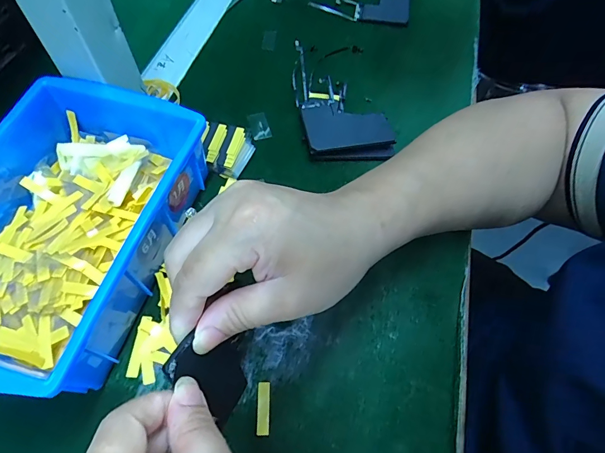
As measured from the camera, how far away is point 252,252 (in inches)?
6.30

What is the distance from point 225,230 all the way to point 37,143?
235mm

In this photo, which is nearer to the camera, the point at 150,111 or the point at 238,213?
the point at 238,213

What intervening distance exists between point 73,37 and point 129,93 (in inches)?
1.81

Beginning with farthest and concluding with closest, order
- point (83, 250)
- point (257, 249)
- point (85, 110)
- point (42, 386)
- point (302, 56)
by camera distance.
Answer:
1. point (302, 56)
2. point (85, 110)
3. point (83, 250)
4. point (42, 386)
5. point (257, 249)

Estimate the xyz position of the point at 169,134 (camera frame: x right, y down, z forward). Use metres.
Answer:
(-0.102, -0.070, 0.284)

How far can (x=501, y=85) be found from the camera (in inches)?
35.49

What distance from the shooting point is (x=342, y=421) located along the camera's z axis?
23.0 centimetres

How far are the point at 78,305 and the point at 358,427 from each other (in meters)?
0.192

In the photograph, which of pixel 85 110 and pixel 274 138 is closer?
pixel 85 110

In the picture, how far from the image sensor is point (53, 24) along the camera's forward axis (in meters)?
0.245

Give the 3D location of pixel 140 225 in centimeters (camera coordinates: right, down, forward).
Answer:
(-9.8, -0.1, 22.4)

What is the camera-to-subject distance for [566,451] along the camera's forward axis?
203mm

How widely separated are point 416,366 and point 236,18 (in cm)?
43.4

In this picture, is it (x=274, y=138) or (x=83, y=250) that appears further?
(x=274, y=138)

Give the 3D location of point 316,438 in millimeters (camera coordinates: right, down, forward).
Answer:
(9, 128, 225)

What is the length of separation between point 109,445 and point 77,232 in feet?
0.547

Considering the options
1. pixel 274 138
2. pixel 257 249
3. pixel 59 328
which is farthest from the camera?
pixel 274 138

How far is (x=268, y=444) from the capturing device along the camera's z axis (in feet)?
0.725

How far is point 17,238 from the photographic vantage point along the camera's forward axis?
261mm

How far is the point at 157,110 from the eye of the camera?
0.270m

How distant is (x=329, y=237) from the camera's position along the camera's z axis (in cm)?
17.0

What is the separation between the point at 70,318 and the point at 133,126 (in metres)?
0.150
